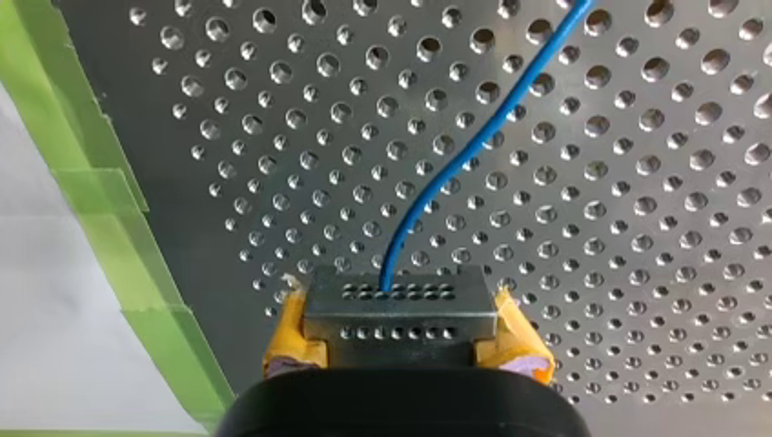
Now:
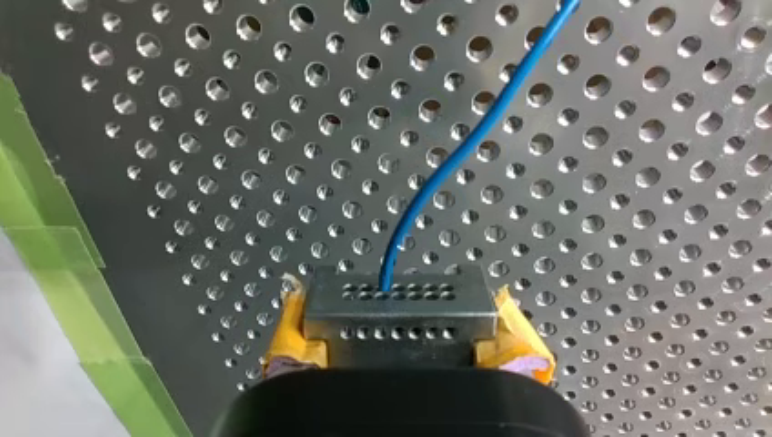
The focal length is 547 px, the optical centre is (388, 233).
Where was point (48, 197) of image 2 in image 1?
[94, 138]
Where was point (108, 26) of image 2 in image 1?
out of view
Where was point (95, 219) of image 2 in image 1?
[140, 161]
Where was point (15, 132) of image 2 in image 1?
[63, 69]
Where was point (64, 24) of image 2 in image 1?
out of view
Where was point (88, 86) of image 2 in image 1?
[136, 19]
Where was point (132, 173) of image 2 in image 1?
[177, 113]
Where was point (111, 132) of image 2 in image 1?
[158, 68]
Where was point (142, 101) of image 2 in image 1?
[190, 34]
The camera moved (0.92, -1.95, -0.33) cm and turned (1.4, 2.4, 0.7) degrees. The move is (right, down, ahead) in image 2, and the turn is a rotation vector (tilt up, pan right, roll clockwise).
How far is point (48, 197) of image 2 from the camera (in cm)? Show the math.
Match in image 1: (94, 138)
Lens distortion: small
With the camera's turn undone = (94, 138) rotated by (-1.4, -2.4, -0.7) degrees = (64, 153)
Disparity in y = 153 - 197 = -44 px
Pixels from centre = 153 - 233 = -80 px
Depth = (focal length · move down - pixels from centre · move ahead) / disparity = (547 · (-1.95) - (-80) · (-0.33)) / (-44) = (-1066.65 - 26.4) / (-44) = -1093.05 / (-44) = 24.8 cm
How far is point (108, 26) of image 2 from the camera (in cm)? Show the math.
Match in image 1: out of view, so can't triangulate
Estimated depth ≈ 20.4 cm
